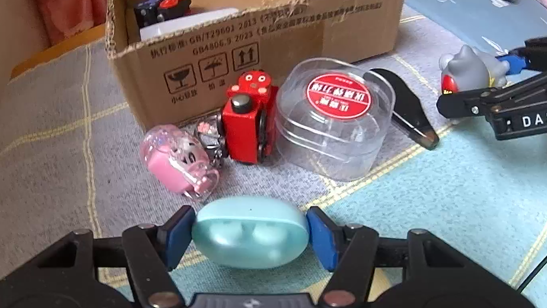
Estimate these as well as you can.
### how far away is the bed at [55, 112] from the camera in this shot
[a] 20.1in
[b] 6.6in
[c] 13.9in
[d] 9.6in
d

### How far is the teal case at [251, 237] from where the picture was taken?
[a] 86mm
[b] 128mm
b

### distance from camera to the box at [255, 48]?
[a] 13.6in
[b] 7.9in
b

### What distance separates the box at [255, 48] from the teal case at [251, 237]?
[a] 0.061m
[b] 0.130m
b

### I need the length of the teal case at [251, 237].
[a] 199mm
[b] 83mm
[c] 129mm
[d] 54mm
d

